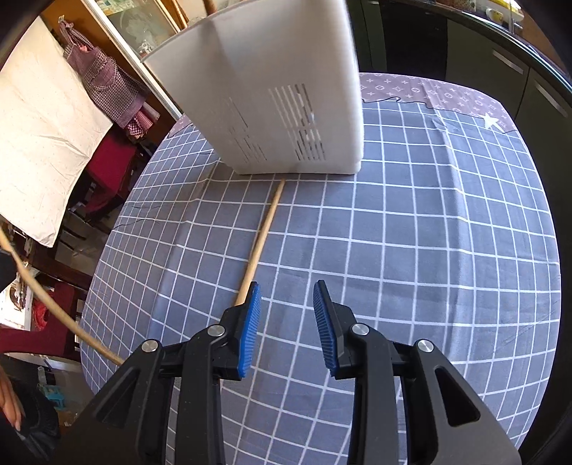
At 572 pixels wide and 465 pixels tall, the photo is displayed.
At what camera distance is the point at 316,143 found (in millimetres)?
156

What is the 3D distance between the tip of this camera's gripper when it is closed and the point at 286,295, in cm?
3.1

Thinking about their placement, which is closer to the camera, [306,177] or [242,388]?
[242,388]

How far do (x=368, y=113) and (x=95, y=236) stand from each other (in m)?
2.55

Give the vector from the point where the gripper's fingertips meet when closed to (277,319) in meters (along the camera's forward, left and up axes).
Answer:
(0.025, 0.006, -0.025)

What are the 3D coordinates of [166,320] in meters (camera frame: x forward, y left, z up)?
(0.183, 0.116, -0.083)

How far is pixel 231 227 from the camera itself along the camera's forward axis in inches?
7.94

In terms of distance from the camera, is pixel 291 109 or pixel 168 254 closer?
pixel 291 109

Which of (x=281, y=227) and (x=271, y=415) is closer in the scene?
(x=271, y=415)

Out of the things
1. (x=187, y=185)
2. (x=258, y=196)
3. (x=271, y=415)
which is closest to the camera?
(x=271, y=415)

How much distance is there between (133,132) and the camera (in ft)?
3.13

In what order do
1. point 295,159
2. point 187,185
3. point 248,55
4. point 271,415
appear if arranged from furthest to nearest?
point 187,185 > point 295,159 > point 271,415 > point 248,55

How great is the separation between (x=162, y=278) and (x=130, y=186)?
1259mm

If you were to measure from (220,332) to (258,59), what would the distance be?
0.14 meters

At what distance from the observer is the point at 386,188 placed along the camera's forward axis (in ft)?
0.55

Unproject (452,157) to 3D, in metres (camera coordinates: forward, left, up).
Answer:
(0.158, -0.163, 0.076)

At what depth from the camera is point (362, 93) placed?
0.23 m

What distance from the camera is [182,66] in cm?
10.1

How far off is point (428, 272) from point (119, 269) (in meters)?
0.35

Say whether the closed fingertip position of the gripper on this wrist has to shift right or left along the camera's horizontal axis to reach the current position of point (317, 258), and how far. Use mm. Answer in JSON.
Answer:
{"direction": "right", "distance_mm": 24}

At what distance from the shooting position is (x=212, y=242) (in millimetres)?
201

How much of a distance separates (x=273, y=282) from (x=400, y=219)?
11.1cm

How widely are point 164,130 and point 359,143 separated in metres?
1.33

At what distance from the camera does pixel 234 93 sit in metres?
0.12

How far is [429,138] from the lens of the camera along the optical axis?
0.17 metres

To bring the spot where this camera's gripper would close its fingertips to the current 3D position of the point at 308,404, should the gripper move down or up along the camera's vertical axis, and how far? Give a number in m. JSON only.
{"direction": "down", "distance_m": 0.081}

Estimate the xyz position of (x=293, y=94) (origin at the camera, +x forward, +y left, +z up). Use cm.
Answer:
(11.7, -0.6, 8.8)
